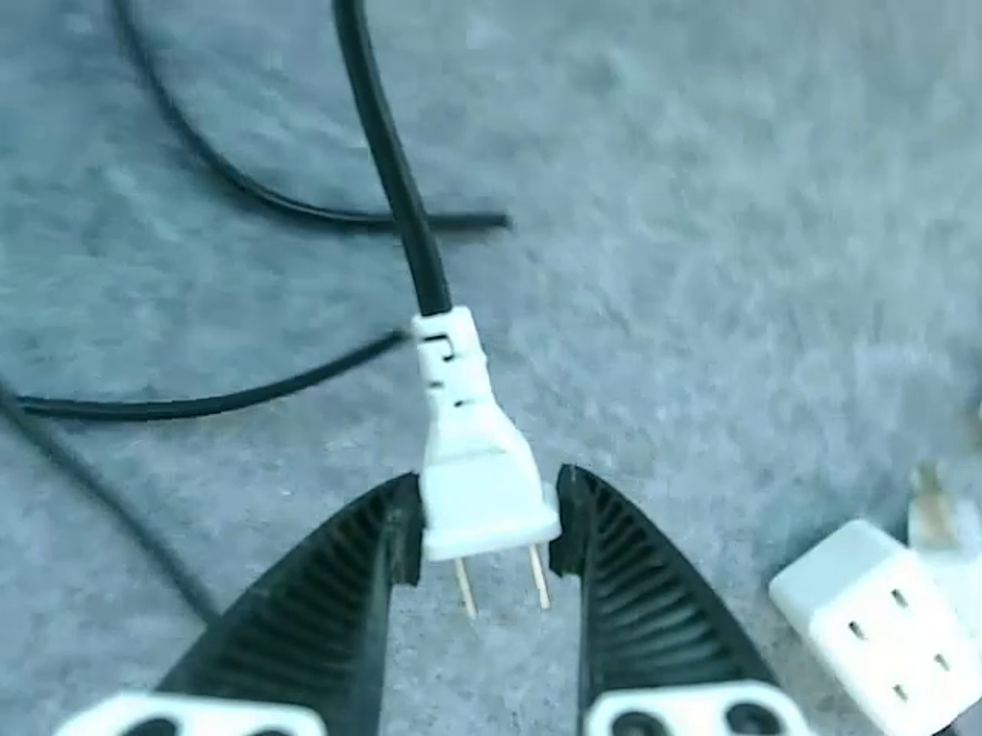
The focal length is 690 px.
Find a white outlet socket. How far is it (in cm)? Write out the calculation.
Position in the image: (883, 621)
Edges: (832, 673), (941, 588)
Size in the image = sqrt((941 - 832)^2 + (673 - 588)^2) = 138 px
Actual size ≈ 3.2 cm
Depth = focal length * actual size / size in the image = 690 * 3.2 / 138 = 16.0 cm
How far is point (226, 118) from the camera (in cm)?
15.4
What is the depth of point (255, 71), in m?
0.154
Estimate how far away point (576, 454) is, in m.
0.167
